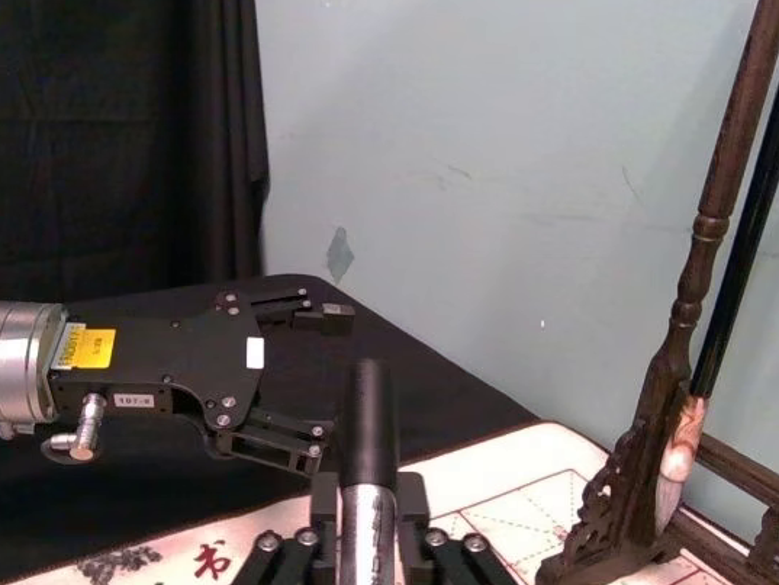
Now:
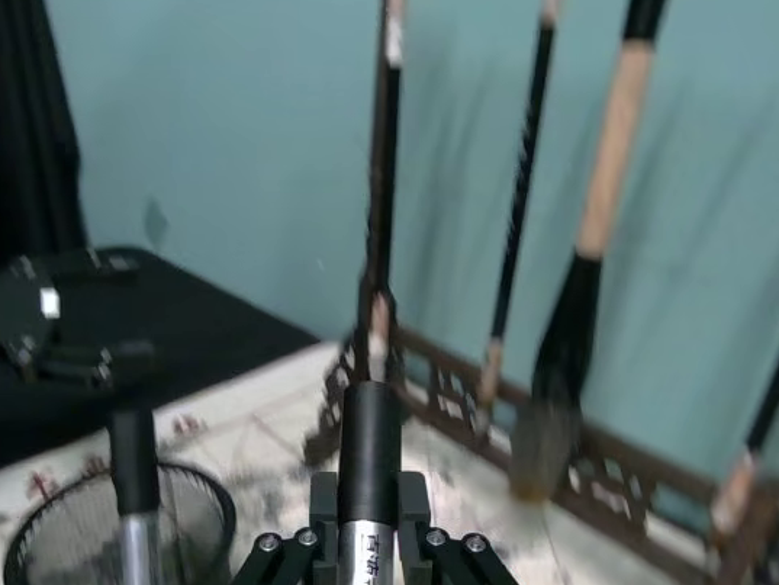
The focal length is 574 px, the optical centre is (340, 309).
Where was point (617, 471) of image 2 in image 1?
out of view
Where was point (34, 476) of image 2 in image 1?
[205, 551]
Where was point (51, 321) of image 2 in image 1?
[256, 380]
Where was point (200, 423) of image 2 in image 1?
hidden
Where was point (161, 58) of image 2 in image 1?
[373, 82]
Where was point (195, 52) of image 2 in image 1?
[413, 74]
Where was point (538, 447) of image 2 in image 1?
out of view
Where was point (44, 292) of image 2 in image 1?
[251, 342]
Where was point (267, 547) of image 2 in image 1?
on the gripper
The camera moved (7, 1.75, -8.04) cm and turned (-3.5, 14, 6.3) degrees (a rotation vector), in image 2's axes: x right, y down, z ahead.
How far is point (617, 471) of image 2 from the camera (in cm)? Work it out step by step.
Match in image 1: out of view, so can't triangulate
Depth by eye ≈ 29.5 cm
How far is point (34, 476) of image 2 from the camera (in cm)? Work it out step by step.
Match in image 1: (205, 551)
Lens distortion: small
Corrected for the turn = (205, 551) rotated by (3.5, -14, -6.3) degrees = (79, 551)
Parallax in y = 551 - 476 = 75 px
Pixels from centre = 551 - 309 = 242 px
Depth = (focal length × move down - pixels from centre × move ahead) / parallax = (574 × 1.75 - 242 × (-8.04)) / 75 = (1004.5 - (-1945.68)) / 75 = 2950.18 / 75 = 39.3 cm
